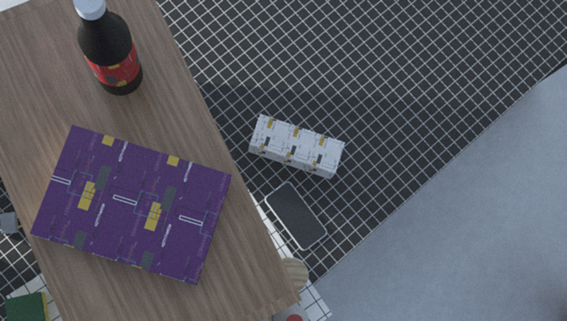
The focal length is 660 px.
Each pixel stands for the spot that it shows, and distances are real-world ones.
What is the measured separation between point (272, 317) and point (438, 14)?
2.628ft

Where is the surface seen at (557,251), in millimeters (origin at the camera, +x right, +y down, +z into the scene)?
(952, 315, 2279)

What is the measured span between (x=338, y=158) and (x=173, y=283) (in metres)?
0.61

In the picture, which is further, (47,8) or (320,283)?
(320,283)

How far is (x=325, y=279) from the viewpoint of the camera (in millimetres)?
2180

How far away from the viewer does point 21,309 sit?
1282 millimetres

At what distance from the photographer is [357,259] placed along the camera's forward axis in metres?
2.20

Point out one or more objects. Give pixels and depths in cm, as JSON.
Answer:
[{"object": "plug", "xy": [9, 223], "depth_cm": 133.1}, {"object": "phone", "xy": [295, 216], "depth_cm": 140.2}, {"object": "bottle", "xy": [108, 47], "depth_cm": 73.9}, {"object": "book", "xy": [132, 204], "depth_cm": 83.0}]

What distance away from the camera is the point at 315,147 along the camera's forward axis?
4.513ft

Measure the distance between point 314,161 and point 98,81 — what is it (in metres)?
0.58

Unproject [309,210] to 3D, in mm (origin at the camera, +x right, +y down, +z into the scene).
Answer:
(57, 107, 1407)

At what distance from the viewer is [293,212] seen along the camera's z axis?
4.603ft

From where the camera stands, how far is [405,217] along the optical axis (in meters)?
2.25

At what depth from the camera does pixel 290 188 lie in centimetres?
141.3

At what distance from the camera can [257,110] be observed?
1.45 m

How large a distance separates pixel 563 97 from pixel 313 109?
1346 millimetres

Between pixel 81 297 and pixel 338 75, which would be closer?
pixel 81 297

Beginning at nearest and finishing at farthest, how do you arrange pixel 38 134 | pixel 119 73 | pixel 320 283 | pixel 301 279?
pixel 119 73
pixel 38 134
pixel 301 279
pixel 320 283
